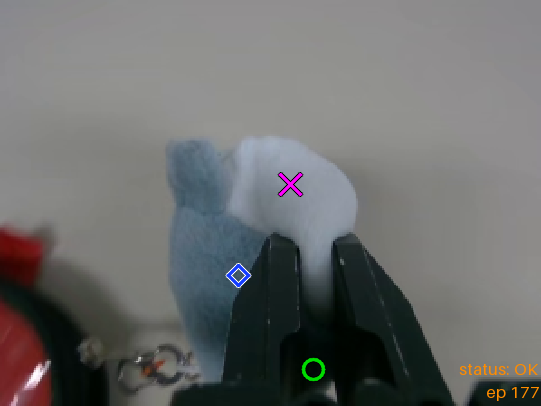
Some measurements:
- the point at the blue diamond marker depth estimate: 94 millimetres
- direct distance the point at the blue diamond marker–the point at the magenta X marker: 30 millimetres
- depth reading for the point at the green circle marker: 73 millimetres
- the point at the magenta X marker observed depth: 88 millimetres
